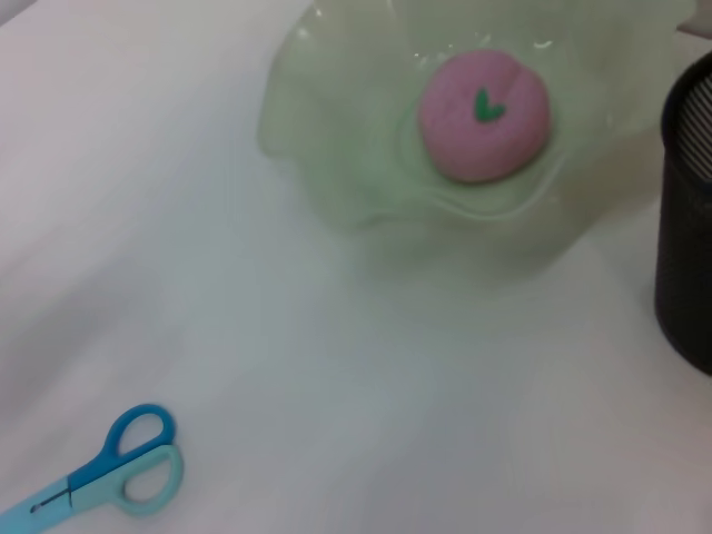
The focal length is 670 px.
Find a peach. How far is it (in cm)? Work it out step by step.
Position in the image: (482, 112)
Opposite edges: (419, 128), (548, 102)
Size in the image = √((548 − 419)² + (128 − 102)²) = 132 px
Actual size ≈ 6.4 cm
Distance from the camera = focal length × actual size / size in the image = 670 × 6.4 / 132 = 32.5 cm
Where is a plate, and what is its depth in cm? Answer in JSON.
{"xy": [334, 145], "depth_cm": 37.5}
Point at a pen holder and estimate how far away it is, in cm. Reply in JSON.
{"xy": [685, 221], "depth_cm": 21.6}
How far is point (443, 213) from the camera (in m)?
0.353
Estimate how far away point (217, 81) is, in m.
0.489
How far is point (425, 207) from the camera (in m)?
0.358
